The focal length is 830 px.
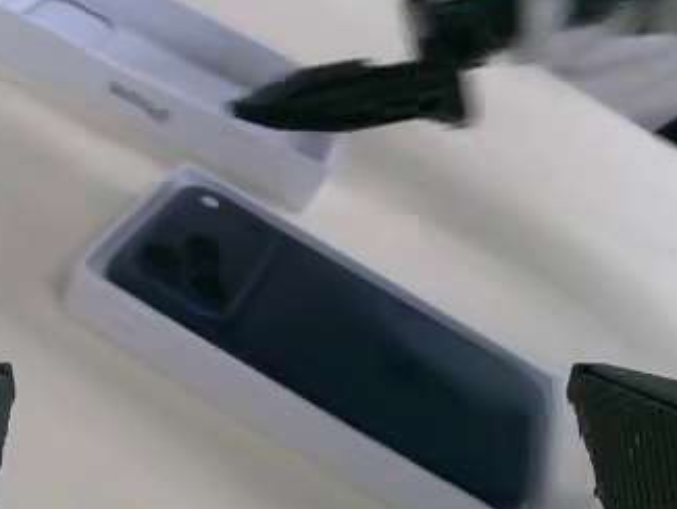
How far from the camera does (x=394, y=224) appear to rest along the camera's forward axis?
387 millimetres

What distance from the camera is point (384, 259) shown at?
358 mm

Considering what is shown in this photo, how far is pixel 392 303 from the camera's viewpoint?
1.045 feet

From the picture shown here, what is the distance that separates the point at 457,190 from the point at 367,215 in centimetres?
8.1

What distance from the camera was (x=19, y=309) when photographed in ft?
0.778

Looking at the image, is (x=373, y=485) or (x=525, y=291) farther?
(x=525, y=291)

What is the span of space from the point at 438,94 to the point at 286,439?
137mm

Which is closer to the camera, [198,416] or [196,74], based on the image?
[198,416]

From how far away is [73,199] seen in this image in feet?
0.958

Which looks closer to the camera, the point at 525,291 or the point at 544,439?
the point at 544,439

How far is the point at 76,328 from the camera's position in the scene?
0.798ft

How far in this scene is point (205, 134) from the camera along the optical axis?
1.164 ft

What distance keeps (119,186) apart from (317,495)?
146 mm

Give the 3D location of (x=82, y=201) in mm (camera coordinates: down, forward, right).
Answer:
(-20, 294, -94)

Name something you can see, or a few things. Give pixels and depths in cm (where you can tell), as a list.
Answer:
- lid (98,49)
- low white cardboard box (180,361): 24.7 cm

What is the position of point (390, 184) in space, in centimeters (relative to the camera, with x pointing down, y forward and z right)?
(-3.4, 41.5, 2.4)

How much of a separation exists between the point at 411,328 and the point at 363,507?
0.276 feet

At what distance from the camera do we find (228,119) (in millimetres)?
351
